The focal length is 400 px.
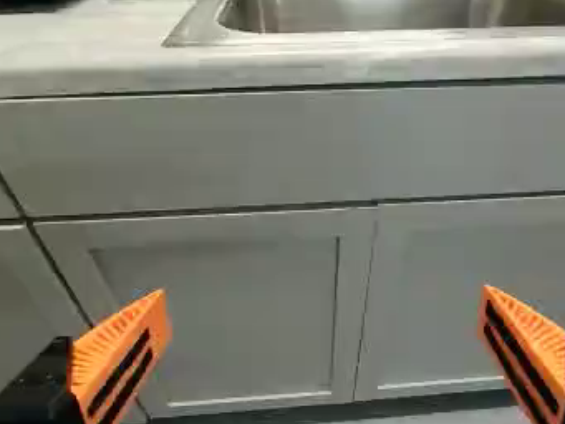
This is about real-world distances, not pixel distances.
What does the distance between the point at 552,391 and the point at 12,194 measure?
1.885 feet

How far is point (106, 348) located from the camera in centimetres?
14.3

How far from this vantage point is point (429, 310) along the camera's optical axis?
26.43 inches

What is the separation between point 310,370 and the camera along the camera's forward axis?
783 mm

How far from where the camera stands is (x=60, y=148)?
46.3cm

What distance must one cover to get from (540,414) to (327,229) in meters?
0.424

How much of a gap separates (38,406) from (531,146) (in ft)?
1.740

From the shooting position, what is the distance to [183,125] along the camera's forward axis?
446 mm

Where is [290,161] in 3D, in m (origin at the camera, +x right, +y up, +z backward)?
(0.011, 0.060, -0.475)

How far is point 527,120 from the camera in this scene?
44.2 centimetres

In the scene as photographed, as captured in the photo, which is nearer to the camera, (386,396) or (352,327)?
(352,327)

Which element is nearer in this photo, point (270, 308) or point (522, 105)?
point (522, 105)

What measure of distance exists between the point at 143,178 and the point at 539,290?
65.4cm

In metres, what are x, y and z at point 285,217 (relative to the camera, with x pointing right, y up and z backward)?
(0.006, -0.008, -0.530)

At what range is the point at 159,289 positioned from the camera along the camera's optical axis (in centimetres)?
61.7

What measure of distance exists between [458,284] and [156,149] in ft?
1.632

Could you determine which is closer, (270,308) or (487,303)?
(487,303)

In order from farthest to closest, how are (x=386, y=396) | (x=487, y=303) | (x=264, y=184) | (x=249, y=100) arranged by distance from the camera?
(x=386, y=396) → (x=264, y=184) → (x=249, y=100) → (x=487, y=303)

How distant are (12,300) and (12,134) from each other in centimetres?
29.7

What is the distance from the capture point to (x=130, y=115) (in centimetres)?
43.8

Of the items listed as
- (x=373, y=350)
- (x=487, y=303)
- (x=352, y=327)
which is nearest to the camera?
(x=487, y=303)

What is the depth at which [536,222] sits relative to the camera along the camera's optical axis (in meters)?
0.543

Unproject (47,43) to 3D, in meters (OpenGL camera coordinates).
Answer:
(-0.253, 0.182, -0.451)
